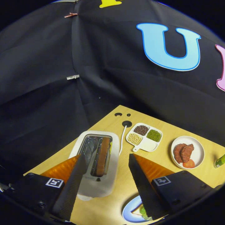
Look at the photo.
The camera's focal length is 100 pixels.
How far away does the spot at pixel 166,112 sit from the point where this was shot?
56.8 centimetres
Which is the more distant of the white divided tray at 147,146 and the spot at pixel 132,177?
the white divided tray at 147,146
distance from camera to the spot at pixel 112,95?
78.6 centimetres
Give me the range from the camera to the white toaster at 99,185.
16.1 centimetres
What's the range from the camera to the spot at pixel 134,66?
53.0 centimetres
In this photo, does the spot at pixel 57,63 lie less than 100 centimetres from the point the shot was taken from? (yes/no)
yes
